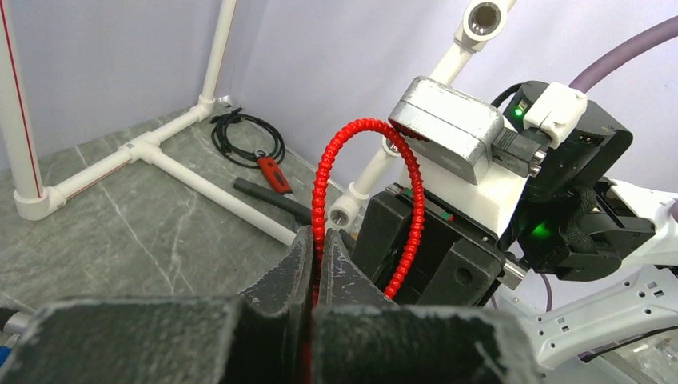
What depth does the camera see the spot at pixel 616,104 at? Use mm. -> 542 millimeters from the camera.
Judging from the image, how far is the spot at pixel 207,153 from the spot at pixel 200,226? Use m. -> roughly 0.188 meters
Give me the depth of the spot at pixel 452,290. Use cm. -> I'd estimate 15.6 centimeters.
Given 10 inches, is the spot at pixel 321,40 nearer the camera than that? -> No.
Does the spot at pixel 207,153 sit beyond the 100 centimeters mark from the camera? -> No.
